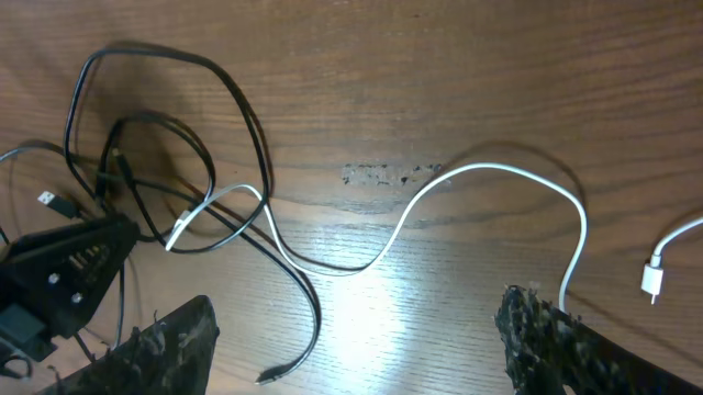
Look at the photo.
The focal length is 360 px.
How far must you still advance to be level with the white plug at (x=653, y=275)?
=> Roughly 112 mm ahead of the tips.
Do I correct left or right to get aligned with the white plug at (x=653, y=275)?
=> Going by the photo, right.
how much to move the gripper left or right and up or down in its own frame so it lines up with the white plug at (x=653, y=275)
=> Move the gripper 192 mm right and 68 mm down.
